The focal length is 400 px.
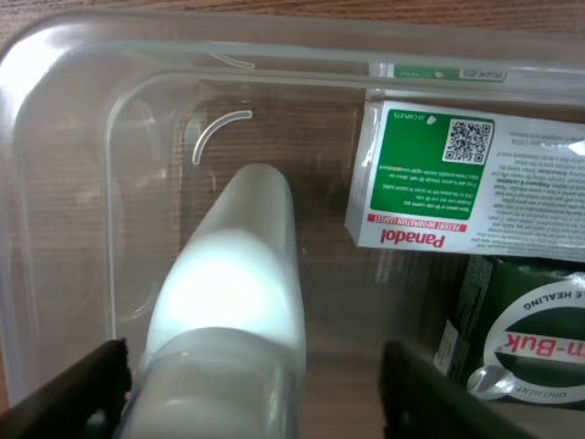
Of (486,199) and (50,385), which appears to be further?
(486,199)

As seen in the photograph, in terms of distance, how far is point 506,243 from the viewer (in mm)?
146

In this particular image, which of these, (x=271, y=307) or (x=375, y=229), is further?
(x=375, y=229)

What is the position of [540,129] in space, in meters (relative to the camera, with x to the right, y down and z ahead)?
(0.078, -0.028, 0.132)

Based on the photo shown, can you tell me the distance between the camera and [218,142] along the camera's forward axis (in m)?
0.160

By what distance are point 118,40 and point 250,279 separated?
0.121 metres

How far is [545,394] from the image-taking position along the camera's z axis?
0.545 feet

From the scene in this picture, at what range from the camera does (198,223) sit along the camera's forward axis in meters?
0.169

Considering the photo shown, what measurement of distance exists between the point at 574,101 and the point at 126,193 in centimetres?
18.4

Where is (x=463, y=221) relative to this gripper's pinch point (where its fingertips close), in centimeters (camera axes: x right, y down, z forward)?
(6.8, -3.3, 4.7)

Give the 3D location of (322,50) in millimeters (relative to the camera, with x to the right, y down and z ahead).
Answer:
(11, -64, 152)

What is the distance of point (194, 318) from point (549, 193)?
0.408 ft

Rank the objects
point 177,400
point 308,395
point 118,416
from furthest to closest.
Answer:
point 308,395 > point 118,416 > point 177,400

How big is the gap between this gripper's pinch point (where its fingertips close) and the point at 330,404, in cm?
12.2

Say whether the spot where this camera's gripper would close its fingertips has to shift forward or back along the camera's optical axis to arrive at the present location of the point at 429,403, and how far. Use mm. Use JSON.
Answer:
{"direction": "back", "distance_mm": 23}

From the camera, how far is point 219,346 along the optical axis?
0.242 feet

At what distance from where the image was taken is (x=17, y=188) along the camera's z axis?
0.161 meters

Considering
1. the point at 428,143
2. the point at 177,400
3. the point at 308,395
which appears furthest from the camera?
the point at 308,395

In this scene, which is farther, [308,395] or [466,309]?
[308,395]

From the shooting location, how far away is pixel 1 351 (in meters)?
0.182

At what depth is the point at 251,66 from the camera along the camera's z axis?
0.153 m

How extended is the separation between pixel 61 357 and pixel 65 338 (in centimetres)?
1.2

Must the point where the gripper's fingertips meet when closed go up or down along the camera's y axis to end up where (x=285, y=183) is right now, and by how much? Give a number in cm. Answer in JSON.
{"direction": "up", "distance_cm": 4.8}

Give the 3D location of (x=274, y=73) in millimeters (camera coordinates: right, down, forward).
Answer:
(-7, -57, 154)

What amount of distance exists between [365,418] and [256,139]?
148mm

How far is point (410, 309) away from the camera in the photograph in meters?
0.185

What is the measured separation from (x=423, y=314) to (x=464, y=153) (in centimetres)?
8.3
